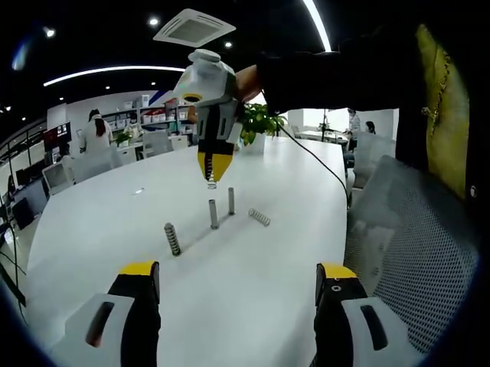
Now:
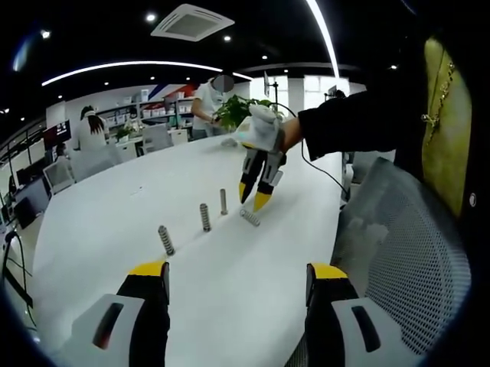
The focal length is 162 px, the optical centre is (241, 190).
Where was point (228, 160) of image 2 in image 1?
[235, 163]
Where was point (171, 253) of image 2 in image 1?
[178, 253]
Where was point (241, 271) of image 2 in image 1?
[253, 270]
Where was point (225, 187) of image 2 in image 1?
[233, 187]
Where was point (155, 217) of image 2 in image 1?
[157, 217]
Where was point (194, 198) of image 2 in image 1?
[198, 198]
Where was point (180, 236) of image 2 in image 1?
[185, 236]
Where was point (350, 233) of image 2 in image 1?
[359, 230]
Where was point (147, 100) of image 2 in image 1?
[147, 106]
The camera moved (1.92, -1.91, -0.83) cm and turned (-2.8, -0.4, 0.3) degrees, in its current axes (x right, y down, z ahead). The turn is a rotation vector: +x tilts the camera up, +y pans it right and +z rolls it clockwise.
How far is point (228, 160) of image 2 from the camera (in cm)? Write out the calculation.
Same point in image 1: (235, 163)
Lens distortion: small
With the camera's turn undone = (235, 163) rotated by (2.8, 0.4, -0.3) degrees = (236, 155)
Disparity in x = 236 - 228 = 8 px, too small to triangulate
Estimated depth: about 75.3 cm
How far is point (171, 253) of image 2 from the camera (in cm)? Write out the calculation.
Same point in image 1: (178, 253)
Lens distortion: too large to triangulate
Estimated depth: about 25.1 cm
